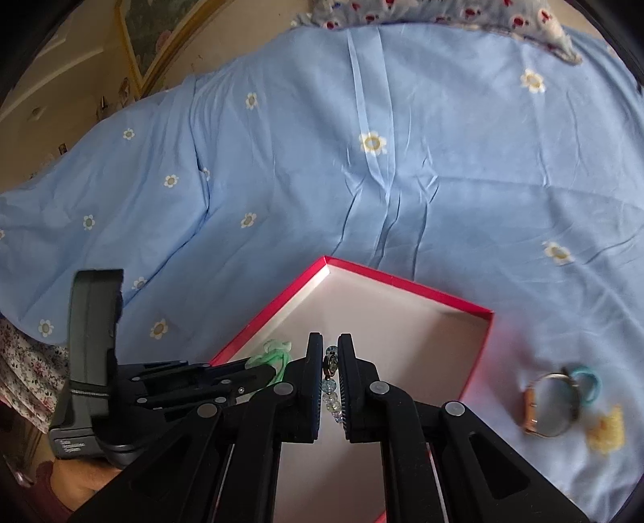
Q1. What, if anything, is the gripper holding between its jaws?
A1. The gripper is holding a shiny, beaded piece that resembles jewellery.

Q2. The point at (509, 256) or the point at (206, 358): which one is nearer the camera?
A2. point at (509, 256)

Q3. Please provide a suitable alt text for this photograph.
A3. A black gripper holds a sparkling beaded item above a shallow, red-rimmed box on blue floral fabric.

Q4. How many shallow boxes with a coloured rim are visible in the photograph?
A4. One box

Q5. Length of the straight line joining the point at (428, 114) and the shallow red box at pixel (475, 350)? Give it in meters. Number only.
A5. 0.353

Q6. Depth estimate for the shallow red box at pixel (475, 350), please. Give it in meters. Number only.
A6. 0.184

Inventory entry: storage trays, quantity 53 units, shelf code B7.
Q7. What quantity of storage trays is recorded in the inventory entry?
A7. The recorded quantity of storage trays is 53 units.

